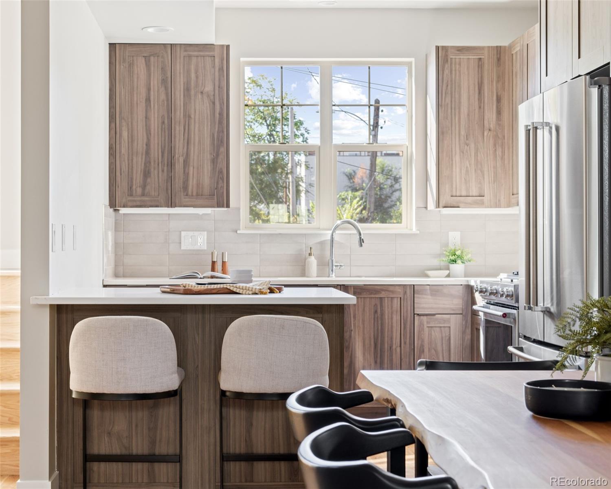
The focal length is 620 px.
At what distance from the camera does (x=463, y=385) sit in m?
1.61

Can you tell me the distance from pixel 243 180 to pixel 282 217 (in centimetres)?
42

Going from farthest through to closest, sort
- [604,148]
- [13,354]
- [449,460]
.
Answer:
1. [13,354]
2. [604,148]
3. [449,460]

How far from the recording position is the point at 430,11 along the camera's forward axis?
15.9 feet

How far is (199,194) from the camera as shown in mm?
4480

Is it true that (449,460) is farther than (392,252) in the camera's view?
No

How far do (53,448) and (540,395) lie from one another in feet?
7.71

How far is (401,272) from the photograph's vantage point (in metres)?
4.84

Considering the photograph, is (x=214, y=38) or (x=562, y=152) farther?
(x=214, y=38)

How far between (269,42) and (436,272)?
217 centimetres

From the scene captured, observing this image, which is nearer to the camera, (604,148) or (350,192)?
(604,148)

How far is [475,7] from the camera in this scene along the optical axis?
4.80 metres

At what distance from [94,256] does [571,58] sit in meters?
3.03

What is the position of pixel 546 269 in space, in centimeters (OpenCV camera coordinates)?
(123, 13, 318)

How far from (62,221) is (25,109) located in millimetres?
586

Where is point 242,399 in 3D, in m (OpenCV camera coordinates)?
(-0.26, 0.64, 2.58)

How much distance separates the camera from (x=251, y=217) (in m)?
4.88

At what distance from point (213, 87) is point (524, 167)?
2.29 meters

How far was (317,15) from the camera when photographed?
480cm

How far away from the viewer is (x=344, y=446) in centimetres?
118

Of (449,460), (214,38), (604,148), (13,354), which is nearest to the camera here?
(449,460)

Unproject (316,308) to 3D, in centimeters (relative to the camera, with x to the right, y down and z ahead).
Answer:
(5, 29, 285)

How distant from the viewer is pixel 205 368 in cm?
284
